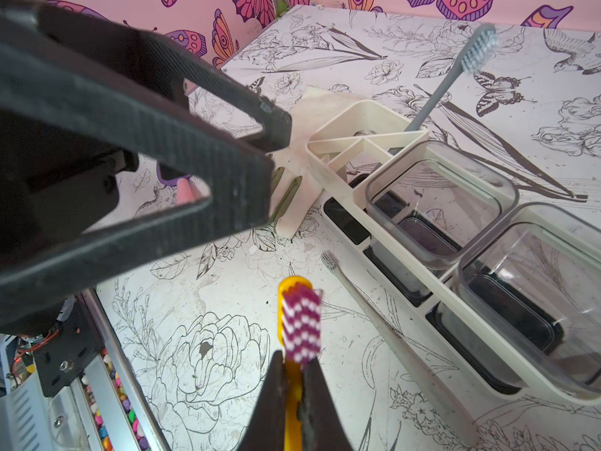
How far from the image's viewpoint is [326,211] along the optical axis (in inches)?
11.84

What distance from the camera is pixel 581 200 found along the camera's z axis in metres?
0.26

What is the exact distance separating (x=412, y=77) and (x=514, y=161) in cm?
20.0

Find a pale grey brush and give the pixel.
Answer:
(367, 307)

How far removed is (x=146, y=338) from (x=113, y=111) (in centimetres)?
32.4

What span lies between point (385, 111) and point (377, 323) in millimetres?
181

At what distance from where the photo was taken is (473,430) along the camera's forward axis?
0.20 meters

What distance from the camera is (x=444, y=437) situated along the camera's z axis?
0.20 metres

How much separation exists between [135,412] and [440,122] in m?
0.48

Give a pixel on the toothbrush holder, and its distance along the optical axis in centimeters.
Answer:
[332,134], 23.9 centimeters

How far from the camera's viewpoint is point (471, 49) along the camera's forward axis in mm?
149

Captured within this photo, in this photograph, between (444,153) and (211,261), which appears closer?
(444,153)

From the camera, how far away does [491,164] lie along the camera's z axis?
0.997ft

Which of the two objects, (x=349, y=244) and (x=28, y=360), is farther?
(x=28, y=360)

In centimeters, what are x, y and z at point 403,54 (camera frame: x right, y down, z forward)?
(17.8, -27.7, 44.2)

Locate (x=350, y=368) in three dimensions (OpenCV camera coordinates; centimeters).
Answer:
(4.5, 12.1, 23.5)

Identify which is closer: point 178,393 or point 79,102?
point 79,102

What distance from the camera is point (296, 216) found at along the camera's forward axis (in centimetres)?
31.8

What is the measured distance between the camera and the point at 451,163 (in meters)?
0.20
